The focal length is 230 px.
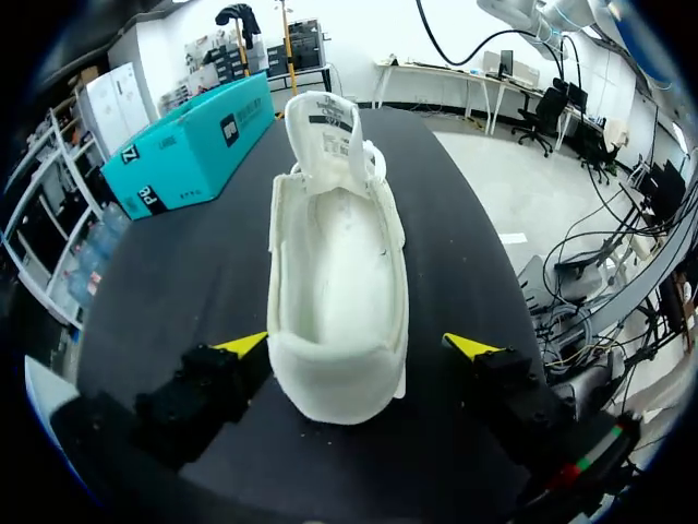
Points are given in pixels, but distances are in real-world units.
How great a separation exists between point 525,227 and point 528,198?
0.410 meters

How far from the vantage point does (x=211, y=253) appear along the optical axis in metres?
0.256

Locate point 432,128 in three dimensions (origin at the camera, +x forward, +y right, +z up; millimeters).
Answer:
(2161, 866, 1423)

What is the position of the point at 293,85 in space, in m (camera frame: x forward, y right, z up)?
(1.793, -0.611, 1.727)

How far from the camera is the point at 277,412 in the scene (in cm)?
14.9

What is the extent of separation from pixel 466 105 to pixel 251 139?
3280 millimetres

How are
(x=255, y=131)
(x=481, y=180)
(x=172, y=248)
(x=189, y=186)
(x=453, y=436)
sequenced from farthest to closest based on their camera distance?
(x=481, y=180) > (x=255, y=131) > (x=189, y=186) > (x=172, y=248) > (x=453, y=436)

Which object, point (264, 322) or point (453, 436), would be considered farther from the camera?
point (264, 322)

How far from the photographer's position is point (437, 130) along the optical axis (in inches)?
83.73

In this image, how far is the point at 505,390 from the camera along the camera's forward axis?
5.1 cm

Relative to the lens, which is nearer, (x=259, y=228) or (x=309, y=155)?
(x=309, y=155)

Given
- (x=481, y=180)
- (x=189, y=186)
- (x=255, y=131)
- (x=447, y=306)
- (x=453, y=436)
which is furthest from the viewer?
(x=481, y=180)

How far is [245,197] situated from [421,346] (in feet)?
1.035

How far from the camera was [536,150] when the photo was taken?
76.93 inches

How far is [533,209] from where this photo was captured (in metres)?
1.321

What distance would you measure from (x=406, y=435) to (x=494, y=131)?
317.6 centimetres

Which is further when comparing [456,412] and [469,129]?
[469,129]

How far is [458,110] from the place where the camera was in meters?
2.525

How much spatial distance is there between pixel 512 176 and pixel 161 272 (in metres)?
2.232

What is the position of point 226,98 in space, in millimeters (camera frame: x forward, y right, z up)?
(305, -240, 296)

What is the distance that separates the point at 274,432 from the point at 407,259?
207 mm

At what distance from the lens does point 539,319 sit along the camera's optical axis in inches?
26.96

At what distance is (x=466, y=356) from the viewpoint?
0.076 meters
